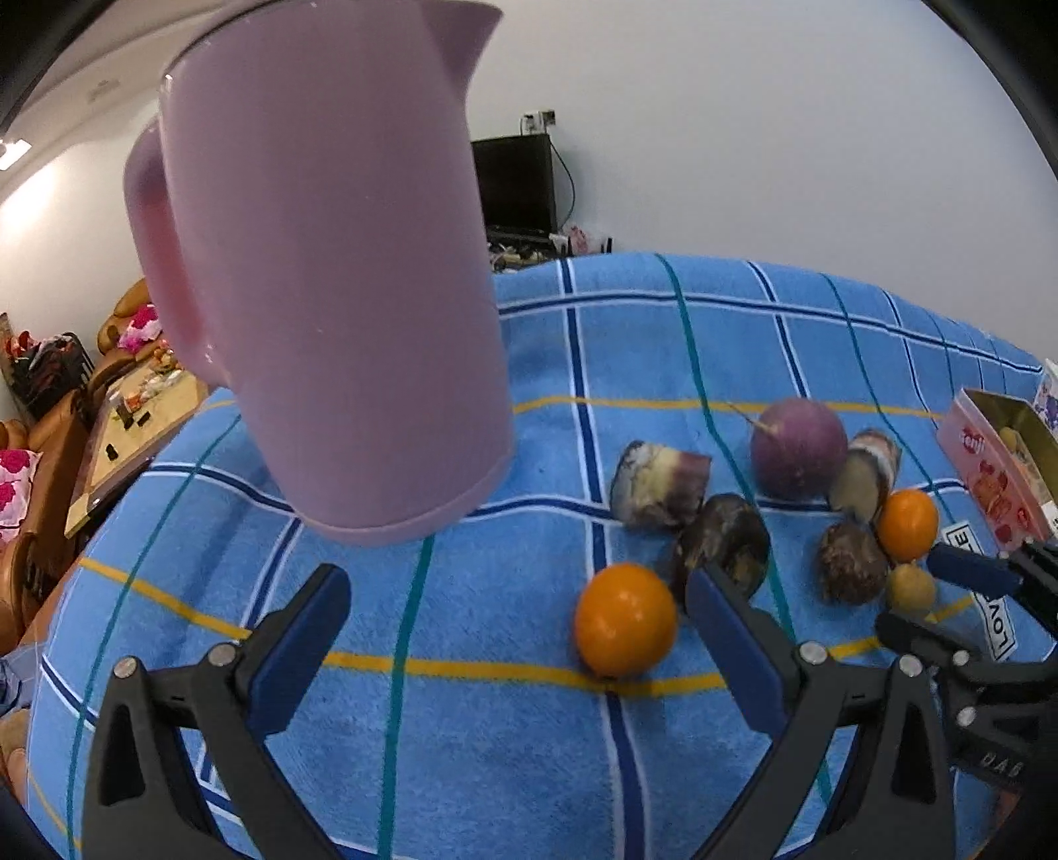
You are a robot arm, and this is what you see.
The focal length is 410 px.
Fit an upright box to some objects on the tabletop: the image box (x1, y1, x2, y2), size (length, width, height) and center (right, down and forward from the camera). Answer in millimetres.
orange fruit: [574, 562, 678, 677]; [34, 32, 22]; [32, 65, 119] mm

